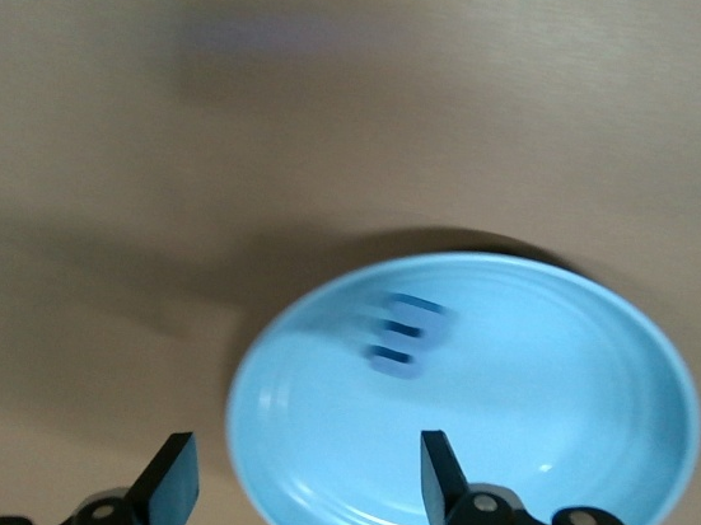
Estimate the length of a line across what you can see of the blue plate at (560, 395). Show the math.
Physical size ≈ 18.9 cm
Edges: (228, 439), (688, 373)
Size in the image = sqrt((688 - 228)^2 + (439 - 373)^2) = 465 px
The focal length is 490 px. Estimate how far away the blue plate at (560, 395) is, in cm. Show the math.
Distance from the camera = focal length * physical size / size in the image = 490 * 18.9 / 465 = 19.9 cm
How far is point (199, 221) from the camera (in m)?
0.204
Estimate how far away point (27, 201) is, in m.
0.207
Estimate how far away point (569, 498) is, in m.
0.239
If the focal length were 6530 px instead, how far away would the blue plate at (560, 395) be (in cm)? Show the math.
Distance from the camera = focal length * physical size / size in the image = 6530 * 18.9 / 465 = 265.4 cm
